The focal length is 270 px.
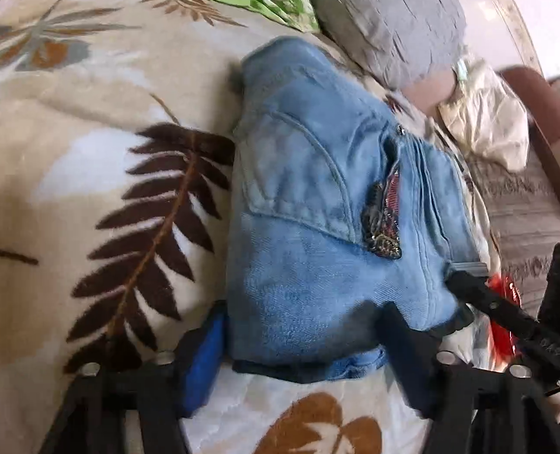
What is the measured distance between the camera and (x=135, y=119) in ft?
0.418

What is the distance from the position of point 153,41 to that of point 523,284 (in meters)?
0.791

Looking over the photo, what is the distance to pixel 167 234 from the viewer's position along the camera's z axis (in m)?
0.119

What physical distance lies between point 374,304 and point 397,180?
75 millimetres

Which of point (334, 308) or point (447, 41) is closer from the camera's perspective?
point (334, 308)

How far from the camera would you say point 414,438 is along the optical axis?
0.151 metres

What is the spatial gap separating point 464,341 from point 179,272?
331 mm

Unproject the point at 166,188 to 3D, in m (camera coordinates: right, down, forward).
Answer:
(-0.058, -0.020, 0.127)

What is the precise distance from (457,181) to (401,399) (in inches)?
7.57

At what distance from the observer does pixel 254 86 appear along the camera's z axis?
15.4 cm

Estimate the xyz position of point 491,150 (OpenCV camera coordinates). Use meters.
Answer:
(0.632, -0.243, 0.599)

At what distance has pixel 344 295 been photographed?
0.339 feet

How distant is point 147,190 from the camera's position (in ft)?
0.394

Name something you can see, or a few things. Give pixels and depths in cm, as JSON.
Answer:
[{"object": "folded pants", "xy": [325, 207], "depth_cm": 11.3}, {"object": "blanket", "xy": [87, 182], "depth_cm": 10.0}]

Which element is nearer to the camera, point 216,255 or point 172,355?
point 172,355

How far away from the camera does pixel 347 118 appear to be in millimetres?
135

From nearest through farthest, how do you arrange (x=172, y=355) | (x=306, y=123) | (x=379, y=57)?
(x=172, y=355) → (x=306, y=123) → (x=379, y=57)

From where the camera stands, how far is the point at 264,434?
10.1cm
